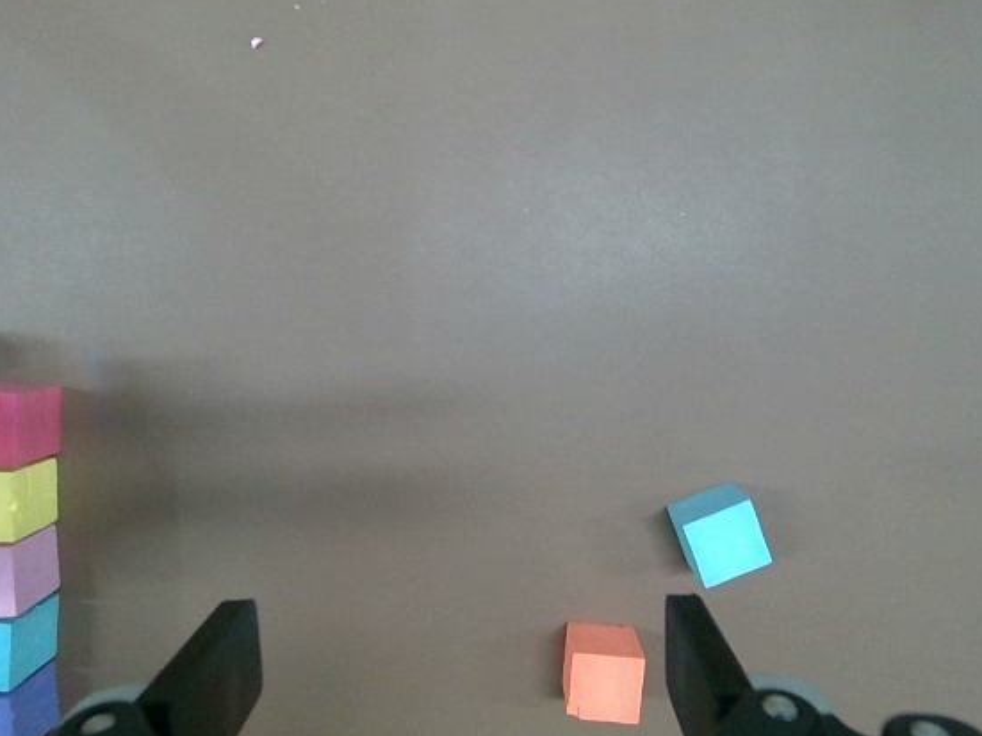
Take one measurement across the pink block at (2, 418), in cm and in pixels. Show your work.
Physical span ≈ 6.8 cm
Opposite edges: (2, 384), (2, 467)
Span in pixels = 467 - 384 = 83 px
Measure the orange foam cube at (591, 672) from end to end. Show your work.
Physical span ≈ 6.9 cm
Opposite edges: (563, 670), (645, 676)
Span in pixels = √((645 - 563)² + (676 - 670)²) = 82 px
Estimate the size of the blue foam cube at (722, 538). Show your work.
Physical span ≈ 7.5 cm
Opposite edges: (704, 492), (737, 577)
Span in pixels = √((737 - 704)² + (577 - 492)²) = 91 px
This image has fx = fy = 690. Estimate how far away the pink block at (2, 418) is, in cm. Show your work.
Depth = focal length · physical span / span in pixels = 690 · 6.8 / 83 = 56.5 cm
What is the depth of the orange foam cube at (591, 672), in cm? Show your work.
Depth = focal length · physical span / span in pixels = 690 · 6.9 / 82 = 58.1 cm
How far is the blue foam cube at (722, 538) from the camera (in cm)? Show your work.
Depth = focal length · physical span / span in pixels = 690 · 7.5 / 91 = 56.9 cm
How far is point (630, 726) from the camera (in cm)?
64.3
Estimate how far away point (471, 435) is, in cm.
61.7
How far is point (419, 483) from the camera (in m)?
0.62
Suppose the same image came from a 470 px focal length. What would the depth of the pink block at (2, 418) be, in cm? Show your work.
Depth = focal length · physical span / span in pixels = 470 · 6.8 / 83 = 38.5 cm
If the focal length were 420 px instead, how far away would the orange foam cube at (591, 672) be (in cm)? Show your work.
Depth = focal length · physical span / span in pixels = 420 · 6.9 / 82 = 35.3 cm
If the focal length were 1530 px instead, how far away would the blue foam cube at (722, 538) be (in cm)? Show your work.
Depth = focal length · physical span / span in pixels = 1530 · 7.5 / 91 = 126.1 cm
